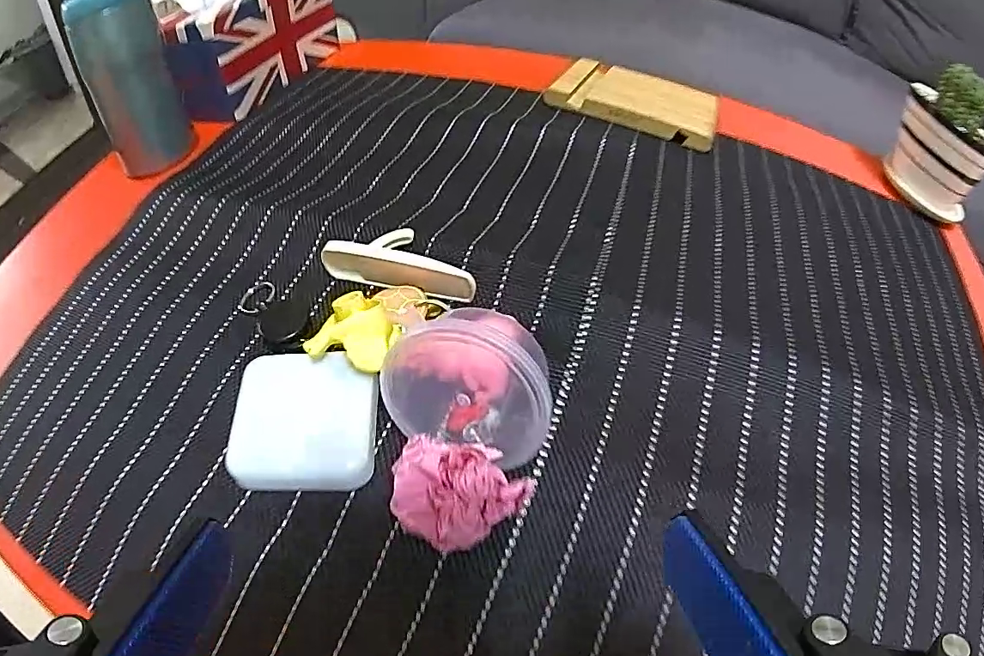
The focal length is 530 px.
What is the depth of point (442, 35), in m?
0.594
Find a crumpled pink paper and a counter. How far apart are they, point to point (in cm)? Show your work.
Crumpled pink paper: at (454, 491), depth: about 15.7 cm
Counter: at (40, 324), depth: about 25.9 cm
Offset in the image plane: about 26.2 cm
Depth offset = 25.9 - 15.7 = 10.2 cm
Straight-line distance = sqrt(offset in the image plane^2 + depth offset^2) = sqrt(26.2^2 + 10.2^2) = 28.1 cm
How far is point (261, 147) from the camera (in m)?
0.343
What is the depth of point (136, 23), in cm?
25.3
